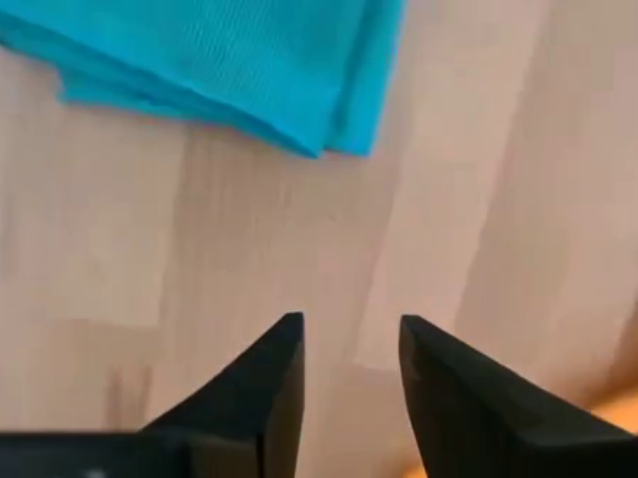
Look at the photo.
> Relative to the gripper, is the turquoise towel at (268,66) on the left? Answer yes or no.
Yes
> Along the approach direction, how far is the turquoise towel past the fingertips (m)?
0.098 m
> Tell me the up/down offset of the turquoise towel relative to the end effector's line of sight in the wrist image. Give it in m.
0.062 m up
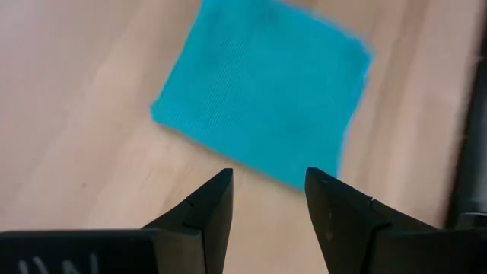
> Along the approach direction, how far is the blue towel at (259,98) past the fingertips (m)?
0.106 m
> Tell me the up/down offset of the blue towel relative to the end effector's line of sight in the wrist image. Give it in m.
0.018 m up
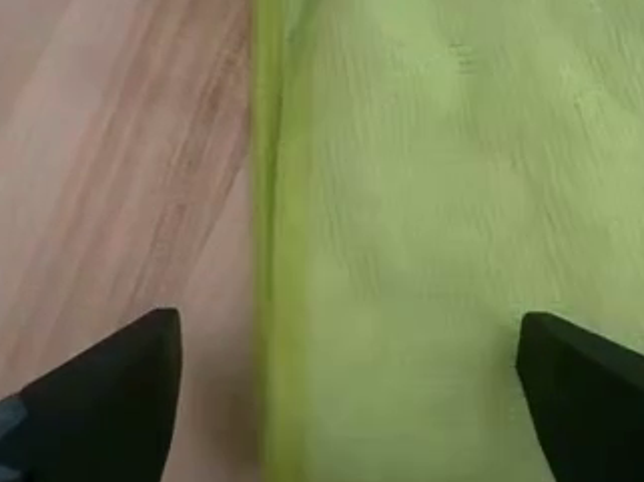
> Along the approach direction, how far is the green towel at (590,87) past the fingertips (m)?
0.038 m
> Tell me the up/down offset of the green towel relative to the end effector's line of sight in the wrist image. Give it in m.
0.039 m up
